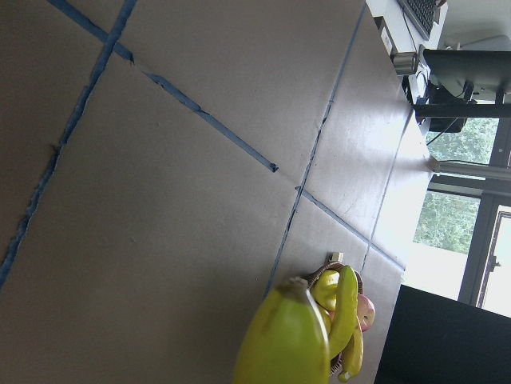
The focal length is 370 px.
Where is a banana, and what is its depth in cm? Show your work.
Pixel: (284, 347)
Edges: (247, 330), (325, 330)
Apparent size = 325 − 247 = 78 px
Physical size ≈ 3.0 cm
Distance = focal length × physical size ÷ apparent size = 370 × 3.0 ÷ 78 = 14.2 cm
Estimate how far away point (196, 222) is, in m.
0.461
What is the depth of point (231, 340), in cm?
55.9
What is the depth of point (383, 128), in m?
0.902
